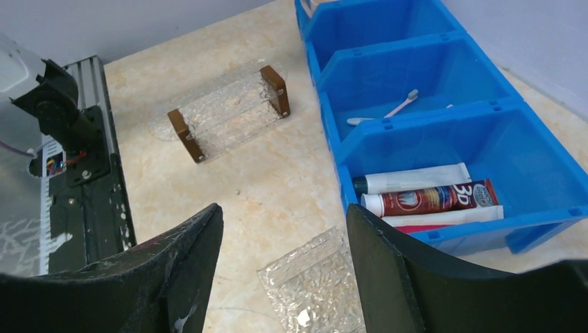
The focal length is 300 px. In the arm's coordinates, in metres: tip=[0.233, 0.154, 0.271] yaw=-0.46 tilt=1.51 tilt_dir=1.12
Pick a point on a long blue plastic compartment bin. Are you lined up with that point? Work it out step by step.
Long blue plastic compartment bin: pixel (390, 46)
Spot straight below the gripper: (308, 315)
Error right in the image ≈ 0.139 m
Error up in the image ≈ 0.345 m
Image right, in the arm's axes = (cos(yaw), sin(yaw)) = (cos(-0.46), sin(-0.46)) = (0.896, -0.444)
Image up, in the arm's axes = (-sin(yaw), cos(yaw)) = (0.444, 0.896)
Move = error right × image right + error up × image up = 0.139 × (0.896, -0.444) + 0.345 × (0.444, 0.896) = (0.278, 0.247) m
New position = tip + move = (0.233, 0.154) + (0.278, 0.247) = (0.511, 0.401) m
Length of the move = √(0.278² + 0.247²) = 0.372 m
Lined up (within 0.02 m)? 0.372 ≥ 0.02, so no
